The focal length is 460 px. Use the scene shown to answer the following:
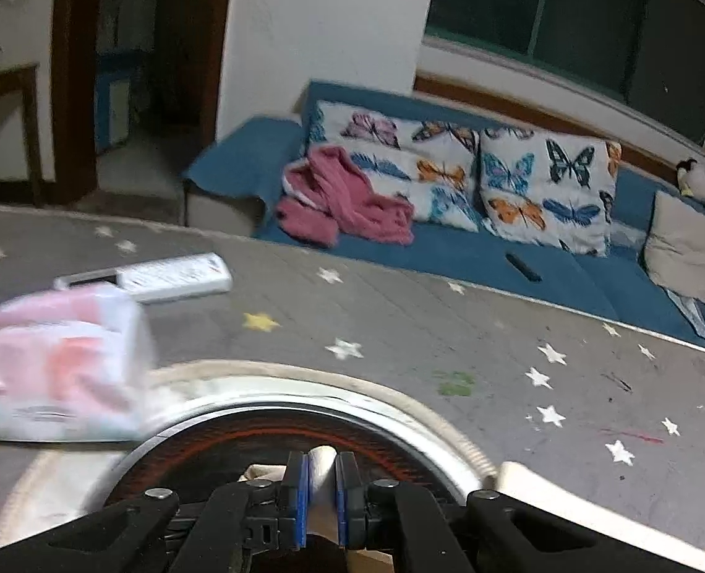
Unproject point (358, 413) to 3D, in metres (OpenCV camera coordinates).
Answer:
(0.005, 0.088, 0.312)

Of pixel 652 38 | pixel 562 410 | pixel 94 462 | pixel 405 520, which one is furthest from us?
pixel 652 38

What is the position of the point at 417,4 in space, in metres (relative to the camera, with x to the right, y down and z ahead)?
(0.277, -1.147, 1.586)

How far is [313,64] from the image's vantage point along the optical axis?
171.0cm

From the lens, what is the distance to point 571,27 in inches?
83.55

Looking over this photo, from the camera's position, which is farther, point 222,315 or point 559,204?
point 559,204

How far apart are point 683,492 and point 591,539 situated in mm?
349

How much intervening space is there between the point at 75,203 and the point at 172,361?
224.2cm

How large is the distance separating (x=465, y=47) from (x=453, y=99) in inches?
18.87

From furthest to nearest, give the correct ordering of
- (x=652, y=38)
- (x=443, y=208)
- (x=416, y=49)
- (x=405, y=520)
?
(x=652, y=38) > (x=416, y=49) > (x=443, y=208) > (x=405, y=520)

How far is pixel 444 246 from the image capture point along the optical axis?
1376mm

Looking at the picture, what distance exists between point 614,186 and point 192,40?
3025 mm

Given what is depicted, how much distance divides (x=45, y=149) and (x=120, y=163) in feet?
2.54

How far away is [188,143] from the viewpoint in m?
3.07

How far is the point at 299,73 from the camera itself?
5.667 feet

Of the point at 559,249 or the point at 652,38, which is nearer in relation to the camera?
the point at 559,249

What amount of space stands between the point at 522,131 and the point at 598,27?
52.06 inches

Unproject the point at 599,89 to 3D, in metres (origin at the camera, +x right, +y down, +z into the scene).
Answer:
(1.471, -1.218, 2.275)

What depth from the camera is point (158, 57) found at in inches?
121.14

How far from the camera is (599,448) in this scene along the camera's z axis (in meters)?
0.32

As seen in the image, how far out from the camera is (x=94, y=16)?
175.0 centimetres

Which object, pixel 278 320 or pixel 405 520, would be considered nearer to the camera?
pixel 405 520

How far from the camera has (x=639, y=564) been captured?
0.05 m
